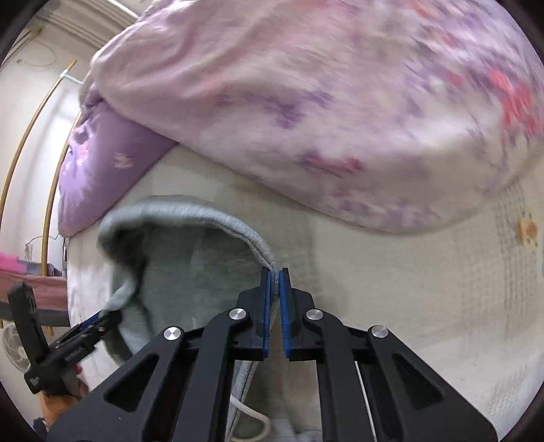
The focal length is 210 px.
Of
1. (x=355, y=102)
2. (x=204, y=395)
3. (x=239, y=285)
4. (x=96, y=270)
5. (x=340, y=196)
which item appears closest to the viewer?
(x=204, y=395)

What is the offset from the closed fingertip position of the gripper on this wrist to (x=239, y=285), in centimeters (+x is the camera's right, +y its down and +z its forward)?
(-2.5, 1.3, 2.9)

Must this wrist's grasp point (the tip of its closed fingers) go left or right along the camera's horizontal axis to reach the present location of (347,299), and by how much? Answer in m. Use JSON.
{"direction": "right", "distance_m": 0.057}

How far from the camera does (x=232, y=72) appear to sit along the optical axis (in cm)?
13.1

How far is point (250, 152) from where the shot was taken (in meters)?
0.156

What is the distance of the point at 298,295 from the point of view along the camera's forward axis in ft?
0.299

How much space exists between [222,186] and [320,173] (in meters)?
0.114

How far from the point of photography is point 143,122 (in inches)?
8.01

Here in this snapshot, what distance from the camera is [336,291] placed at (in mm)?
147

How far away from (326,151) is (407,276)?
0.105 meters

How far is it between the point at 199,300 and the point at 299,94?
172 millimetres

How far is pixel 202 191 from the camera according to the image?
22.4 cm

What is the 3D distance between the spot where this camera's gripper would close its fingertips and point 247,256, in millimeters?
38

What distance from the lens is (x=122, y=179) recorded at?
0.961 ft

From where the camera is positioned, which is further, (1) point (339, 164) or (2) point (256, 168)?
(2) point (256, 168)

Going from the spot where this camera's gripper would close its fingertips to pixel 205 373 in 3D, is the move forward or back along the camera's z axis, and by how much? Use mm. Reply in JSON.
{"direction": "back", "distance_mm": 84}

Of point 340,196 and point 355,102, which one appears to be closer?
point 355,102

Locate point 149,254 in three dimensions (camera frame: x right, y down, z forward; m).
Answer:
(-0.112, 0.030, 0.171)

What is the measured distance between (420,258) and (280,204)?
12.3cm

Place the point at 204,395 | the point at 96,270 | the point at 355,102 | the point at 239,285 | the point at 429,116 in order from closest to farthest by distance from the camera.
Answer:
the point at 204,395, the point at 429,116, the point at 355,102, the point at 239,285, the point at 96,270

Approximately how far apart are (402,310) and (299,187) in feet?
0.396

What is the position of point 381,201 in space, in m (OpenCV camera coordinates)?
(0.072, -0.013, 0.121)

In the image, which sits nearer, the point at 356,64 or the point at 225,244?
the point at 356,64

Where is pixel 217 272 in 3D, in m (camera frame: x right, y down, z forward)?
(-0.041, 0.039, 0.157)

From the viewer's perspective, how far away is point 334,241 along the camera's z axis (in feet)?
0.507

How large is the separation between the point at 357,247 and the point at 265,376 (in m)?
0.141

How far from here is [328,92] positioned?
10.9 centimetres
